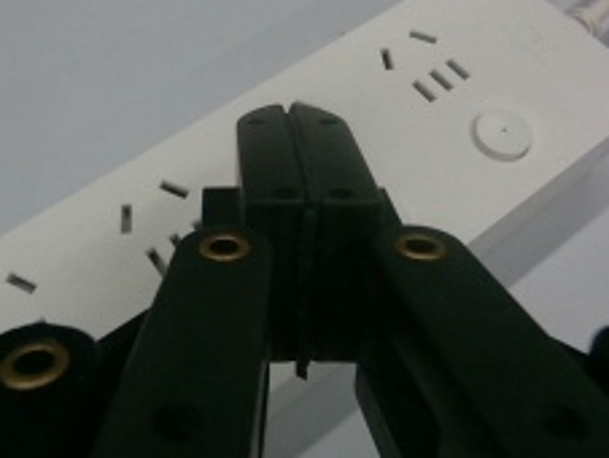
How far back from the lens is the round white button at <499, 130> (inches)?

about 5.9 in

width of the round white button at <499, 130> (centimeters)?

about 1.5 cm

